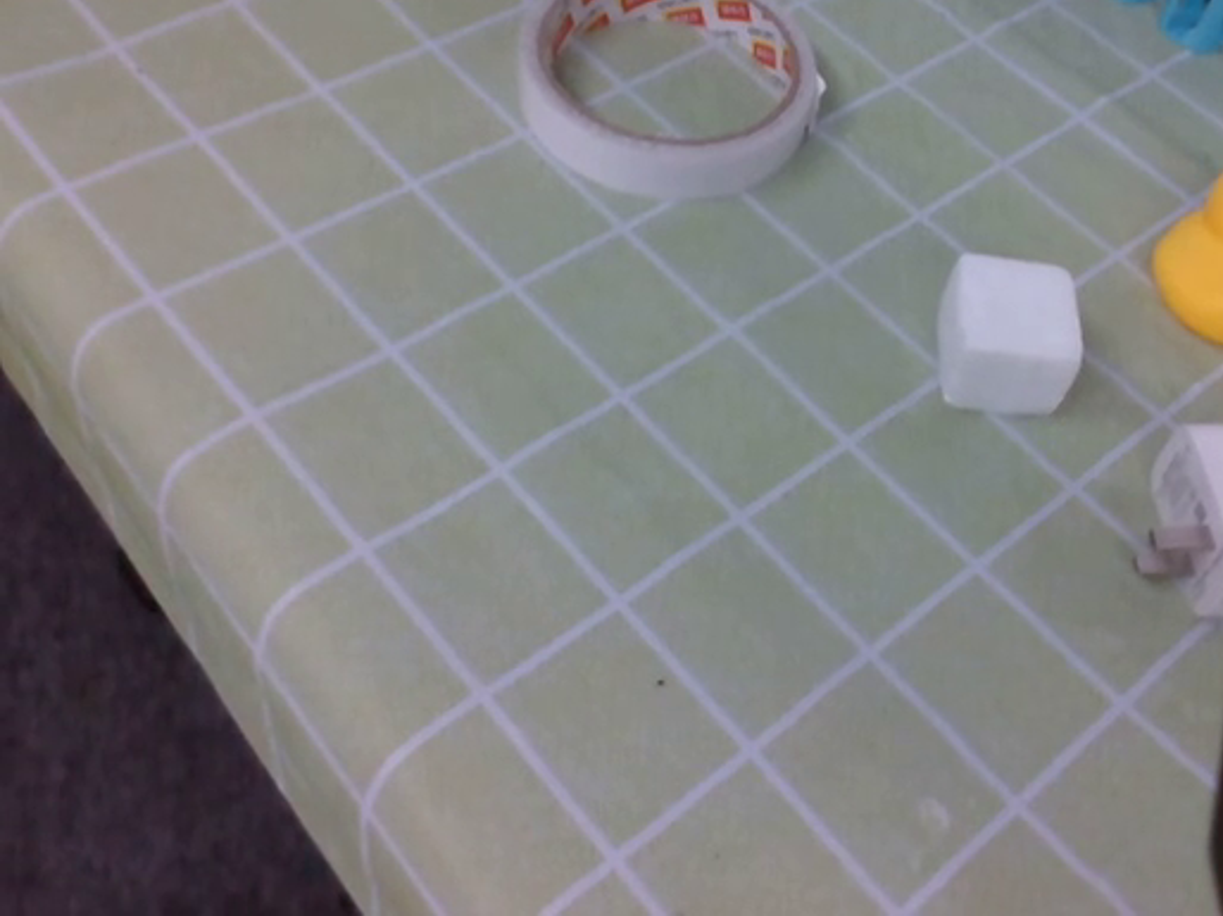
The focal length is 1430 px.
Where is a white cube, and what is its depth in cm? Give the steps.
Pixel: (1007, 327)
Opposite edges: (1010, 260), (1010, 412)
Span in pixels = 412 - 260 = 152 px
Physical span ≈ 4.4 cm
Depth = focal length × physical span / span in pixels = 1430 × 4.4 / 152 = 41.4 cm
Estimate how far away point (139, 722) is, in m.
1.162
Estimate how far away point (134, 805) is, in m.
1.125
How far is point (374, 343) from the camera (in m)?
0.397
